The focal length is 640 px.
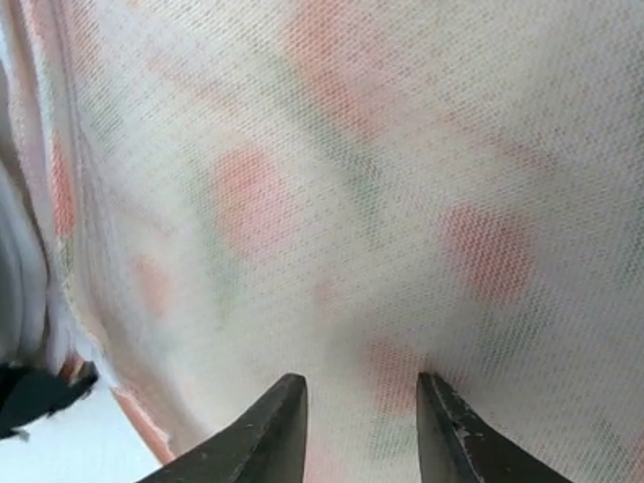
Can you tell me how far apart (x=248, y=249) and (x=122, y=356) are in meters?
0.063

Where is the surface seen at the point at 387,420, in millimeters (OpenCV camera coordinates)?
(16, 43, 149)

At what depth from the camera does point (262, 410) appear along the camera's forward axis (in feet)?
0.371

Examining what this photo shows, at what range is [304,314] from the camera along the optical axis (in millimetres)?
147

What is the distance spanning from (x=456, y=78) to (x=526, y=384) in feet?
0.199

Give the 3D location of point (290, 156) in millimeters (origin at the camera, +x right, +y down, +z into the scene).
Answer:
(-6, -17, 133)

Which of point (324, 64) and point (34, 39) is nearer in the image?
point (324, 64)

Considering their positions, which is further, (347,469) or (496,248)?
(347,469)

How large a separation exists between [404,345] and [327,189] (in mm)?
38

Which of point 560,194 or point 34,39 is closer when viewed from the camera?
point 560,194

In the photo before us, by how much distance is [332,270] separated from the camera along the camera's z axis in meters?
0.139

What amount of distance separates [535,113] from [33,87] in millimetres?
123

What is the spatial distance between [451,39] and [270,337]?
0.268ft

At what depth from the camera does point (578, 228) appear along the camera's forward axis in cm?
10.8

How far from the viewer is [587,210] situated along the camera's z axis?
106 millimetres

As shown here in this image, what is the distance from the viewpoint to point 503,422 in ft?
0.425

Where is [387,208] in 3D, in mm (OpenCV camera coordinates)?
(13, -6, 128)

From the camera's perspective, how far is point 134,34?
0.459ft

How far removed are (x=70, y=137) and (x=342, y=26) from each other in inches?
3.39

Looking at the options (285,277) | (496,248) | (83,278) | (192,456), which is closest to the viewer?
(192,456)

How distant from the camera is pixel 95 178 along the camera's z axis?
171 millimetres

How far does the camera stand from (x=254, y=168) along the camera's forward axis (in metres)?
0.138

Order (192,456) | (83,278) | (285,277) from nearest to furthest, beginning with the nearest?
(192,456)
(285,277)
(83,278)
